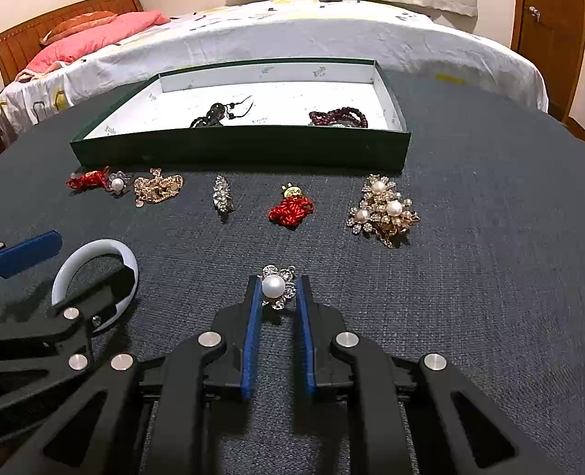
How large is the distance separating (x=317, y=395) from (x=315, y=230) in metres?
0.116

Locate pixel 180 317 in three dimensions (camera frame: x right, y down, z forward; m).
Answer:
(-0.058, 0.043, 0.138)

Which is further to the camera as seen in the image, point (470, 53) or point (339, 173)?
point (470, 53)

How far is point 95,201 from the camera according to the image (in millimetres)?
208

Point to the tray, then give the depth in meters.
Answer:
(241,152), 0.213 meters

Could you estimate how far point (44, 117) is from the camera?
683 mm

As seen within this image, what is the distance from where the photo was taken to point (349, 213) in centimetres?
18.2

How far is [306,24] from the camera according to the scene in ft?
1.498

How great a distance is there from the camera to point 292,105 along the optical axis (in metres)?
0.295

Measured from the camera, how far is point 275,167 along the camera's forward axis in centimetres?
22.0

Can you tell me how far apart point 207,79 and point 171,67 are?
304 mm

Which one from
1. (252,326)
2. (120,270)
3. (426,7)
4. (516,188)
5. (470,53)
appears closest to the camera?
(252,326)

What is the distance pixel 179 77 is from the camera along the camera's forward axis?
36.1cm

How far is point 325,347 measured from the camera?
81 millimetres

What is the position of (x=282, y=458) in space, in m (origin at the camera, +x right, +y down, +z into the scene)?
(-0.003, 0.092, 0.092)

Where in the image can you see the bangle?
(96,274)

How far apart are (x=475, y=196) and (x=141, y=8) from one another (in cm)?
259.2

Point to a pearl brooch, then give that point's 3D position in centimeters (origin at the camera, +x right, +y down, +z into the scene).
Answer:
(276, 288), at (-0.7, 2.3, 12.8)

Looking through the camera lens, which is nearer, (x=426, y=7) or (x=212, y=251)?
(x=212, y=251)

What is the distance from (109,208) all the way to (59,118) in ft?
1.643
